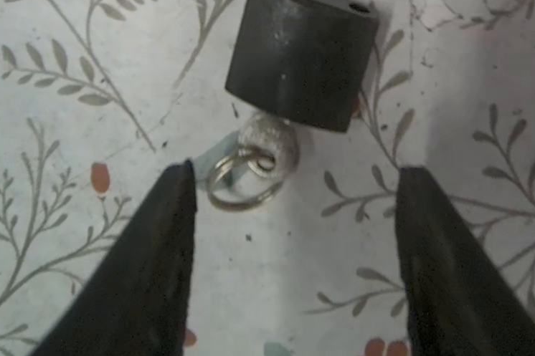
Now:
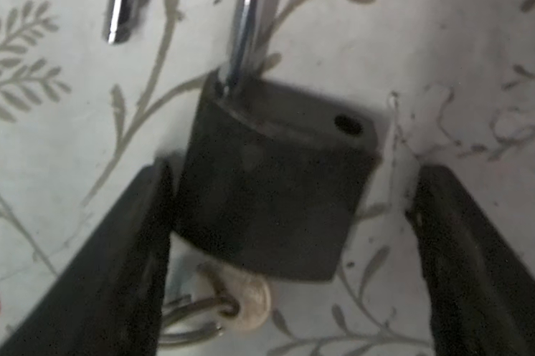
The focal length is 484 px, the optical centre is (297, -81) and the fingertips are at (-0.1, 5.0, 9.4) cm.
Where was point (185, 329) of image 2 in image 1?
[248, 191]
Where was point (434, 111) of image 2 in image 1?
out of view
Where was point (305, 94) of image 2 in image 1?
out of view
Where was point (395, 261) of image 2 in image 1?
[419, 123]
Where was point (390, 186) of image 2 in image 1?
[410, 56]
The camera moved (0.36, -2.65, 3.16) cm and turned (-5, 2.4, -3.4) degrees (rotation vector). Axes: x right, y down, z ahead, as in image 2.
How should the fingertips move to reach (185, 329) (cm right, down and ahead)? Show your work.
Same point in image 1: (248, 191)
Lens distortion: small
Corrected for the turn = (248, 191) rotated by (5, -2.4, 3.4) degrees = (216, 135)
Disparity in y = 135 - 329 = -194 px
Pixels from centre = 135 - (-81) = 216 px
Depth = (focal length * move down - pixels from centre * move ahead) / disparity = (484 * (-2.65) - 216 * 3.16) / (-194) = (-1282.6 - 682.56) / (-194) = -1965.16 / (-194) = 10.1 cm
Right of the camera ~ -2.3 cm
Down from the camera ~ 8.1 cm
Offset = (right, down, depth) - fingertips = (-2.3, 8.1, 10.1) - (-0.1, 5.0, 9.4) = (-2.2, 3.1, 0.7) cm
Is that point where the fingertips would close? no
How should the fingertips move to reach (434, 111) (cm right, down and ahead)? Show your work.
Same point in image 1: out of view, so can't triangulate
Estimated depth ~ 9.3 cm
Right of the camera ~ 2.7 cm
Down from the camera ~ 3.5 cm
Offset = (right, down, depth) - fingertips = (2.7, 3.5, 9.3) - (-0.1, 5.0, 9.4) = (2.8, -1.5, -0.1) cm
Is that point where the fingertips would close? maybe
